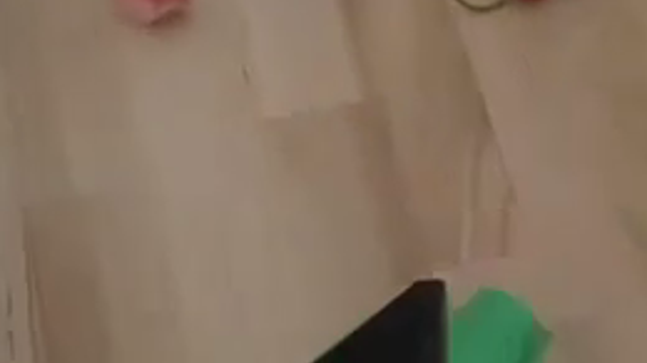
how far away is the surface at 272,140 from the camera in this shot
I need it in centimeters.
34.0 centimeters.
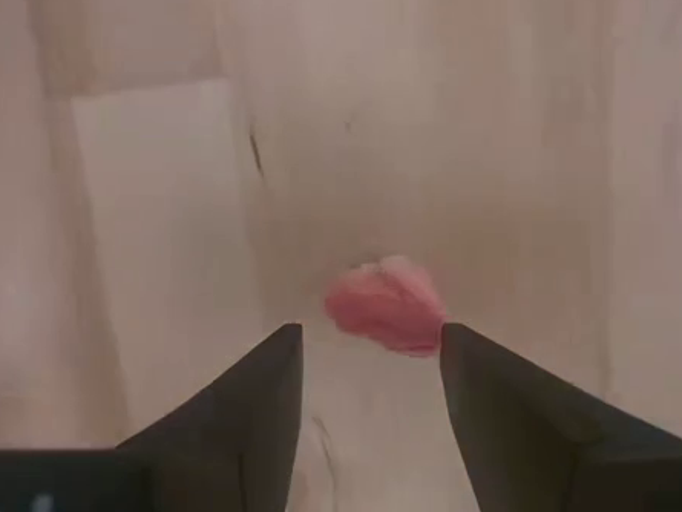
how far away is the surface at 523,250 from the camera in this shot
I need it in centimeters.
12.8 centimeters.
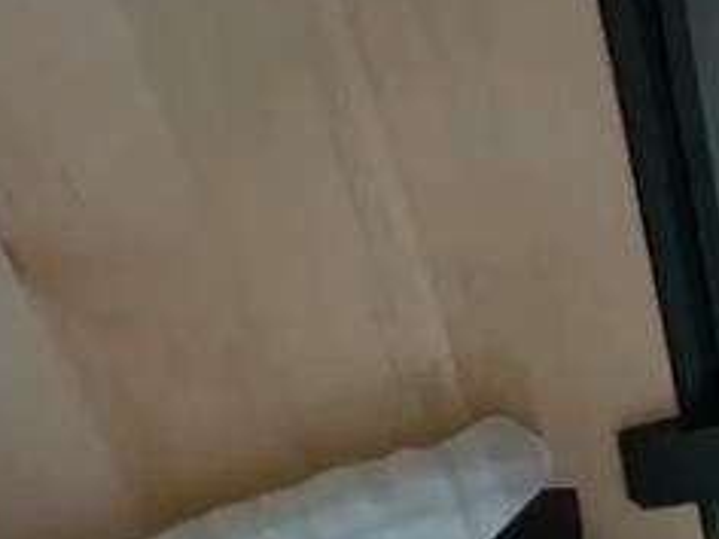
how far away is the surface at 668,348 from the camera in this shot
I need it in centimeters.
27.1 centimeters.
